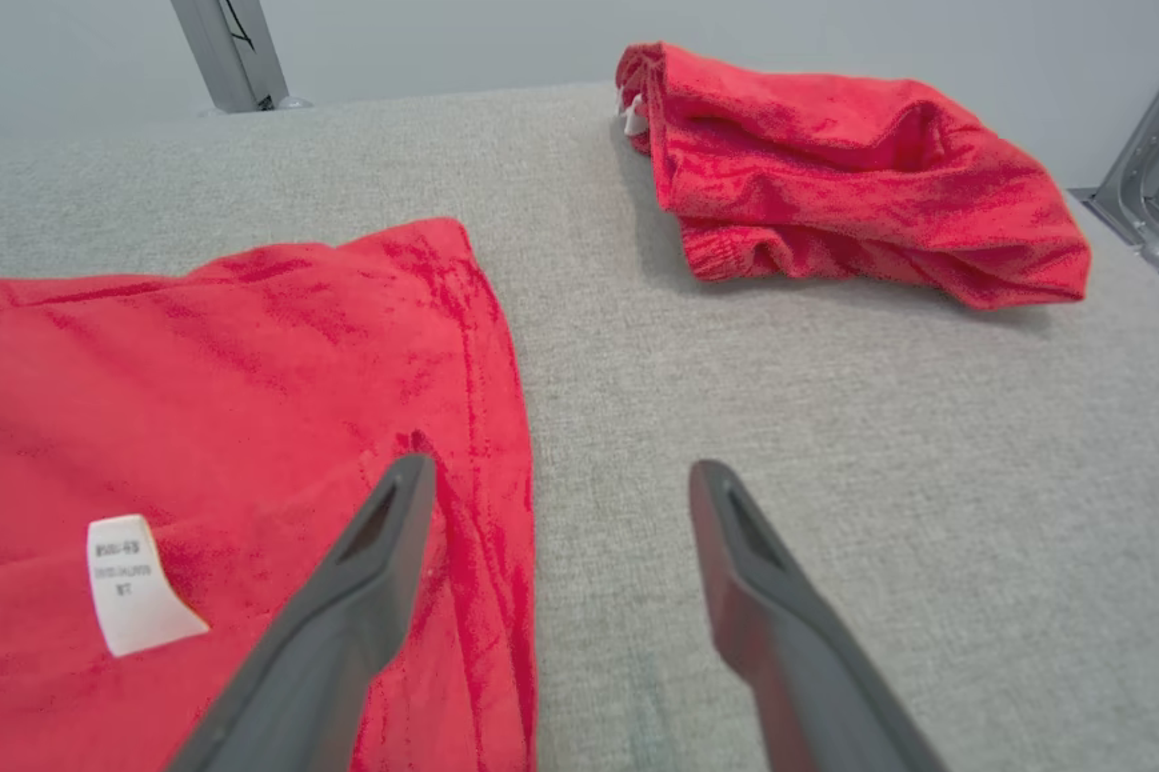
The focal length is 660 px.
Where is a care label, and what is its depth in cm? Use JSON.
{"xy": [147, 619], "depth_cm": 14.5}
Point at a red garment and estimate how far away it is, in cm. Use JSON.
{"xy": [834, 176], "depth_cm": 21.0}
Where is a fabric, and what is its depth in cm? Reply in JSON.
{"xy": [1107, 559], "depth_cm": 17.3}
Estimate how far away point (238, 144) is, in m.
0.321
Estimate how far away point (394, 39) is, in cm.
59.6
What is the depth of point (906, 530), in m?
0.176
